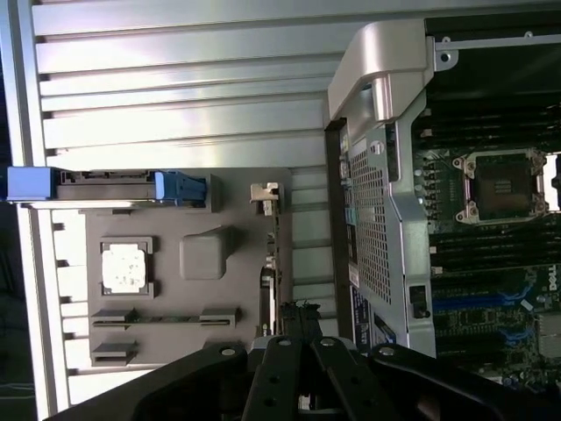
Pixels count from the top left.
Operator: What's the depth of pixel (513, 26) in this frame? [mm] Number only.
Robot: 202
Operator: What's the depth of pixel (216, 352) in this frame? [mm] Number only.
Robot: 101
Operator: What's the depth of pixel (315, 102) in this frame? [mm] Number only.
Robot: 367
